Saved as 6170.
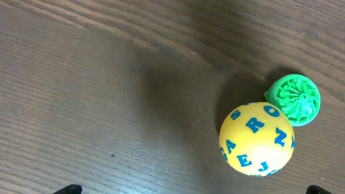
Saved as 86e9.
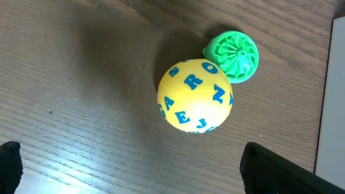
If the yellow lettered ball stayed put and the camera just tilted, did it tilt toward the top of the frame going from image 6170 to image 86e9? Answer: no
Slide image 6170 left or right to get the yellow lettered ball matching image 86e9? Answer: left
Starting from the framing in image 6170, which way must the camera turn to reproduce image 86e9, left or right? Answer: right
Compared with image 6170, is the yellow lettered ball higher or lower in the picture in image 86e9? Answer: higher
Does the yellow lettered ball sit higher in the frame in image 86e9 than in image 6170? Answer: yes
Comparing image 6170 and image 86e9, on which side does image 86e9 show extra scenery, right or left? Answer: right
